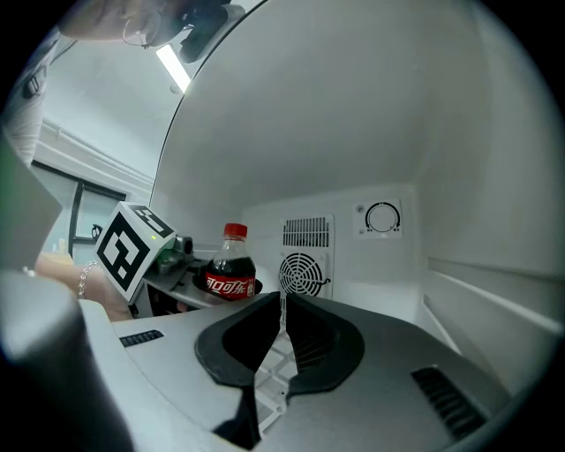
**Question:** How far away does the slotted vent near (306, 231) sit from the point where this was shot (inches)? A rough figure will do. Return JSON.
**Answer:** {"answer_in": 9}

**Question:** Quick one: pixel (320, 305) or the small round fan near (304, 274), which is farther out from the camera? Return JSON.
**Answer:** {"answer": "small round fan near (304, 274)"}

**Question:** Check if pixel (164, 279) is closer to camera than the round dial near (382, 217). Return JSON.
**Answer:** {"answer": true}

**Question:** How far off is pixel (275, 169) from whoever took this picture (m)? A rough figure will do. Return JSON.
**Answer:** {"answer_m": 0.15}

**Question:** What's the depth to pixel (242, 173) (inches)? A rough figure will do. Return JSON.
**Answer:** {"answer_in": 6}

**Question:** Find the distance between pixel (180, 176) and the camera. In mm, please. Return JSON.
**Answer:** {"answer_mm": 160}

